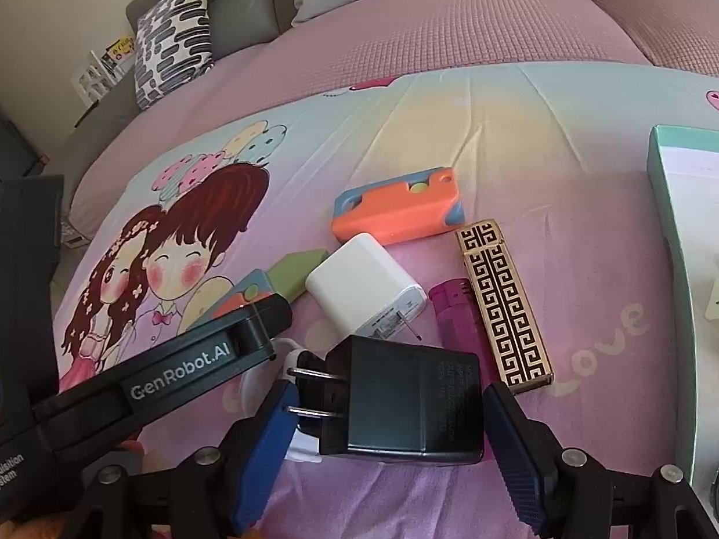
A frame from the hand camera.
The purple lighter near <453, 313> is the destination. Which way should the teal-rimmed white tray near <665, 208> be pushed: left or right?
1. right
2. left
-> 2
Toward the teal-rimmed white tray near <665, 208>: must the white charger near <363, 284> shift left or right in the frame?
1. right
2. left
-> 1
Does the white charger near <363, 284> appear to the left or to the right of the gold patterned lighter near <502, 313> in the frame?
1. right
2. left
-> 2
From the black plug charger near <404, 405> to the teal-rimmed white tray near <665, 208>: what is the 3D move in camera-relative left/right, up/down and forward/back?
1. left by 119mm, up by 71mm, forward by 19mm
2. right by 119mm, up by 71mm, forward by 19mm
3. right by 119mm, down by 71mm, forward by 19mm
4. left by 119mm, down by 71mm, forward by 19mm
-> 2
